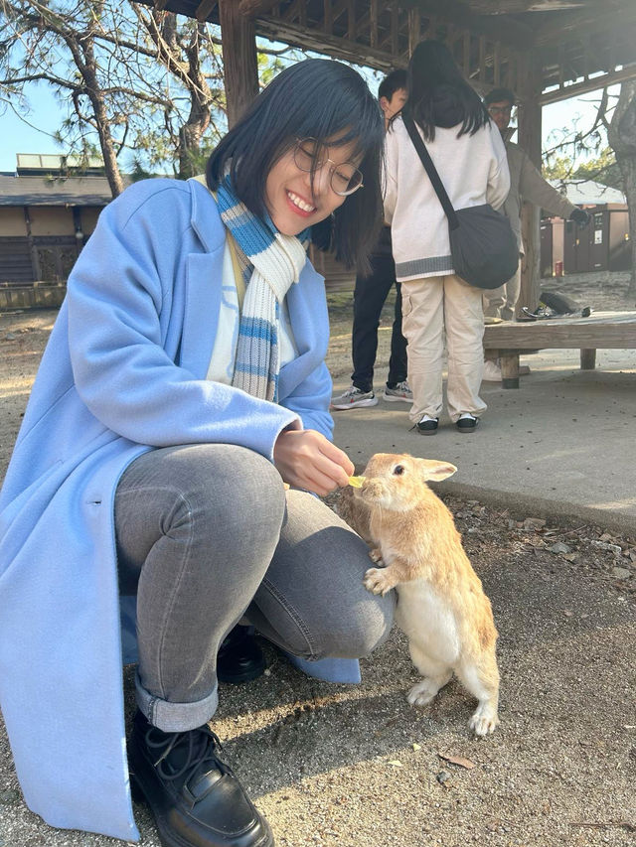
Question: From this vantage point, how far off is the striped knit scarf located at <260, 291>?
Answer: 1.72 metres

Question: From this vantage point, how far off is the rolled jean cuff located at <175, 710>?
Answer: 1.51 metres

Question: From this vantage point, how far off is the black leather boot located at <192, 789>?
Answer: 1.50 metres

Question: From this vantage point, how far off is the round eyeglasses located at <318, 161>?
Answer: 1.69 metres

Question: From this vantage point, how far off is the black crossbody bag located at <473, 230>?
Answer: 3.13 metres

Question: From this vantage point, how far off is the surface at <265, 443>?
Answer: 1.54 metres

